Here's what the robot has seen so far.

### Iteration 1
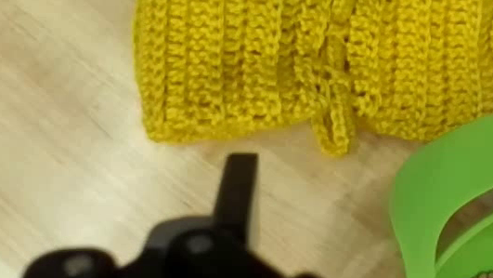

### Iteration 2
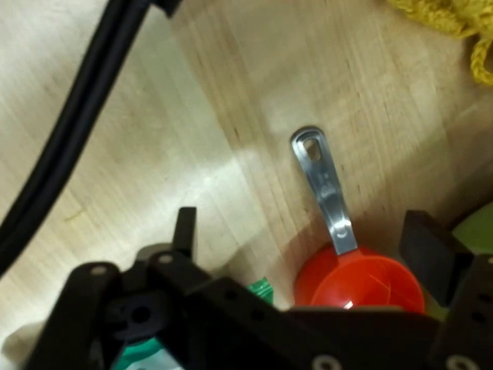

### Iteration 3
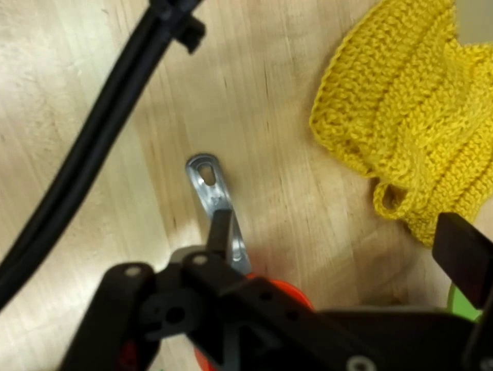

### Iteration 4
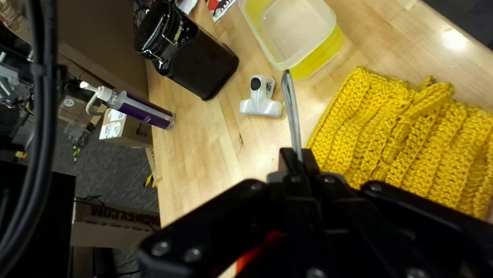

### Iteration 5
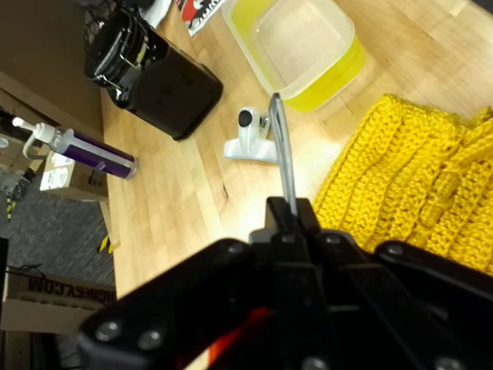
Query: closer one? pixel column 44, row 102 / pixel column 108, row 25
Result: Pixel column 108, row 25
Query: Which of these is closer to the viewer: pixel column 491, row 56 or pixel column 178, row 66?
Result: Pixel column 491, row 56
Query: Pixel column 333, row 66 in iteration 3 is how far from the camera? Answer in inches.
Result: Around 9.3 inches
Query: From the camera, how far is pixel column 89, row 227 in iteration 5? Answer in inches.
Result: Around 90.5 inches
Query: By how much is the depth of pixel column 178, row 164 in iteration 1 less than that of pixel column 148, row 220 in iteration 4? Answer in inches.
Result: 53.7 inches
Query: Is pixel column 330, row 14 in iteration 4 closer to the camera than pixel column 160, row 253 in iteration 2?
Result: No
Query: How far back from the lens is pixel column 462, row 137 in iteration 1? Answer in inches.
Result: Around 11.5 inches
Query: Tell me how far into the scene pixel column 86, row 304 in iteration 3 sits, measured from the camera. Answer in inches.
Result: Around 8.4 inches
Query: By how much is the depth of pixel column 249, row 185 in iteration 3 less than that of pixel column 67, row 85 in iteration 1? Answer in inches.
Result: 5.4 inches
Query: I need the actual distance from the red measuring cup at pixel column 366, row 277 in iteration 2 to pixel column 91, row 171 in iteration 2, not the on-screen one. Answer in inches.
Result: Around 7.2 inches
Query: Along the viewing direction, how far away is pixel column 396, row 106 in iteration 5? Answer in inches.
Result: Around 13.7 inches
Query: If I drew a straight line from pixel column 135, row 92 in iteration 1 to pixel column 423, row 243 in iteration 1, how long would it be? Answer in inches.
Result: Around 7.0 inches
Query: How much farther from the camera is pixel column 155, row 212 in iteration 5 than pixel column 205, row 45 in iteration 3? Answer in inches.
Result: 14.9 inches
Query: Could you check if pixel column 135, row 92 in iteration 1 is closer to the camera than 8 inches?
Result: No
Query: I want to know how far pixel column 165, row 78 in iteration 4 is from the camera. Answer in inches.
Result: Around 31.4 inches
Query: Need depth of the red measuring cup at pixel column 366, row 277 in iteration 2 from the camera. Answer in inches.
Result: Around 9.9 inches
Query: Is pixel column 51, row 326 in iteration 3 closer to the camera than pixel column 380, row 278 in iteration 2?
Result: Yes
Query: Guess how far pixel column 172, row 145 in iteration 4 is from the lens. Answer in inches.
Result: Around 26.1 inches
